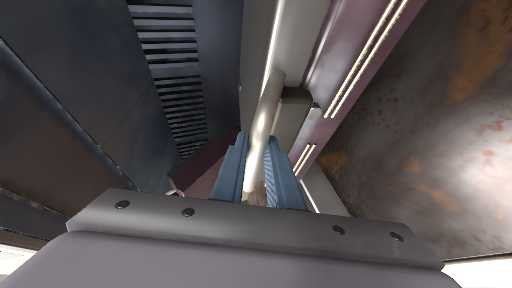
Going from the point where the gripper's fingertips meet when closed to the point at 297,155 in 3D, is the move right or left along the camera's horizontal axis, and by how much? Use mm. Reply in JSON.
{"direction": "right", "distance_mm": 73}

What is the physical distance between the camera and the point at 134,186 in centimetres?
79.6

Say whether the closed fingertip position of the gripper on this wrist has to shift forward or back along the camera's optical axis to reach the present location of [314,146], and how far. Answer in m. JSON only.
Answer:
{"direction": "forward", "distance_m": 0.084}

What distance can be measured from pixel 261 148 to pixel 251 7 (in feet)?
0.87

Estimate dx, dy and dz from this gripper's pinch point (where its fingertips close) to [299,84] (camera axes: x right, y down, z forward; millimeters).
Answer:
(52, -71, 13)

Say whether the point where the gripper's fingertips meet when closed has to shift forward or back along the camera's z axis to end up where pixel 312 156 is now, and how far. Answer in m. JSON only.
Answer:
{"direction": "forward", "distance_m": 0.119}

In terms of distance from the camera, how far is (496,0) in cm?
19.3

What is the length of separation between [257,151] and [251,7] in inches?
10.44

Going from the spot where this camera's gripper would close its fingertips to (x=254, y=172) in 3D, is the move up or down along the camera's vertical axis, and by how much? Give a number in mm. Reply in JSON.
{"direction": "down", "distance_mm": 33}

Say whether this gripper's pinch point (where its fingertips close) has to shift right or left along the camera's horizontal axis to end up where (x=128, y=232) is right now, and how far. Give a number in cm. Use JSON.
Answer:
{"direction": "left", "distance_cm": 4.1}

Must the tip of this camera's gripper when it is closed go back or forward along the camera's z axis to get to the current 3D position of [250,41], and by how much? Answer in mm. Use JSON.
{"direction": "forward", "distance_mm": 105}

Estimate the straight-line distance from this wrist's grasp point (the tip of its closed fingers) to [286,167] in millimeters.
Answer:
76

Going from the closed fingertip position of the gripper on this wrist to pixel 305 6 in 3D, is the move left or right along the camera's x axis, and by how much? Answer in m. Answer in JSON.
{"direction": "right", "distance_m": 0.042}

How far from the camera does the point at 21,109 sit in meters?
0.37

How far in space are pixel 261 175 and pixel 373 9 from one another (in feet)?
1.04

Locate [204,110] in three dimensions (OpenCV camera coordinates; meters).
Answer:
(-0.301, -0.196, 1.067)

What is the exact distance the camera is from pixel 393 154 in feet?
1.07

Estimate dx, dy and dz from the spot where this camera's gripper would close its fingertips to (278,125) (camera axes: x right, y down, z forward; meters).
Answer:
(0.029, -0.023, 0.029)

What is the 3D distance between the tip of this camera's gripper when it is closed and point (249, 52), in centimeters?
20.2

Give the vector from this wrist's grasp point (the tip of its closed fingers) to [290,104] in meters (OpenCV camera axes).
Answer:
(0.039, -0.045, 0.003)
